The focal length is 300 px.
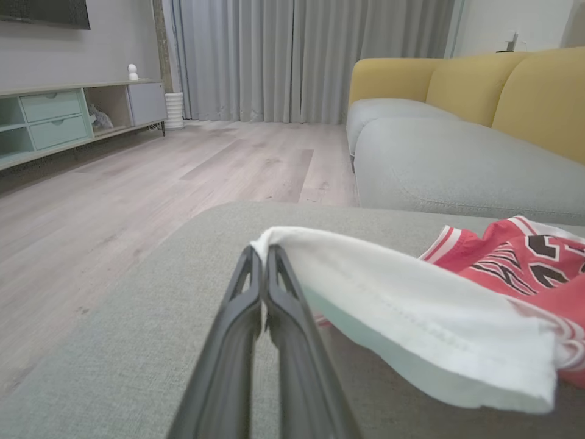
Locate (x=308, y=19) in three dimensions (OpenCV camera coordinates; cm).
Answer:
(16.7, -213.9, 326.4)

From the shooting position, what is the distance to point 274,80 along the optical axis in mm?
3545

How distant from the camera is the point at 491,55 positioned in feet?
5.472

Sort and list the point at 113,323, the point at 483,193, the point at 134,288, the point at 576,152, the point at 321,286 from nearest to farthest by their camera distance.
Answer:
the point at 321,286 → the point at 113,323 → the point at 134,288 → the point at 483,193 → the point at 576,152

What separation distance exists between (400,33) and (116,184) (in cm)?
319.0

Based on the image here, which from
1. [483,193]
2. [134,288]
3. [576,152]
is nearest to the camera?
[134,288]

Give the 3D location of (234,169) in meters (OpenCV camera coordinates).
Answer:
(-0.371, -0.315, 1.879)

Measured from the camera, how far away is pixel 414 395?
190 mm

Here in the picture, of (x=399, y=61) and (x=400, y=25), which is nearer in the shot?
(x=399, y=61)

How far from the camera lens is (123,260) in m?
0.935

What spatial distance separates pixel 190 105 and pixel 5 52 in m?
2.255

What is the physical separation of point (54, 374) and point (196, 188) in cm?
144.0

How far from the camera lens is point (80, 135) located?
180.9 cm

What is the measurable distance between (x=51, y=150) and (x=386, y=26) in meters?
3.287

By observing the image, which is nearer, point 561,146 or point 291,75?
point 561,146

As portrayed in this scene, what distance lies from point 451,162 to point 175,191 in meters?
1.247

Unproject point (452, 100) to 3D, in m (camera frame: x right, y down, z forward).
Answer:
(1.002, -0.746, 1.982)

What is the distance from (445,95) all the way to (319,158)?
36.76 inches

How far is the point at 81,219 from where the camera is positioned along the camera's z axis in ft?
3.884

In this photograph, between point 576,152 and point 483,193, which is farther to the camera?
point 576,152

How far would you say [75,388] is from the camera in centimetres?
18.8

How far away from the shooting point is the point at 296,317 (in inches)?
2.80

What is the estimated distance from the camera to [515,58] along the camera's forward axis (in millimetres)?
1441
